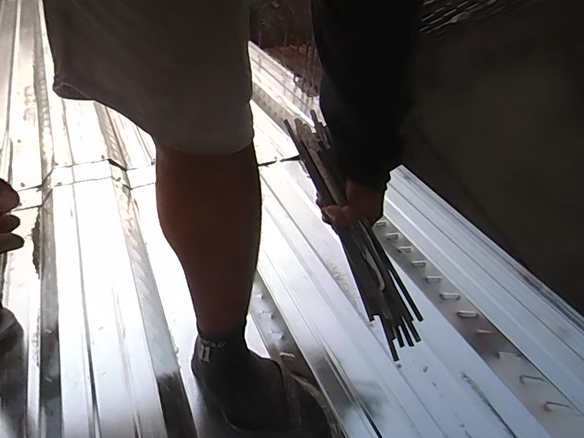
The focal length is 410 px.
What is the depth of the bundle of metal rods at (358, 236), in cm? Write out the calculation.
Edges: (294, 120), (408, 346)
Actual size ≈ 34.3 cm
Size in pixels = √((408 - 294)² + (346 - 120)²) = 253 px
Distance from the camera = focal length · actual size / size in pixels = 410 · 34.3 / 253 = 55.6 cm
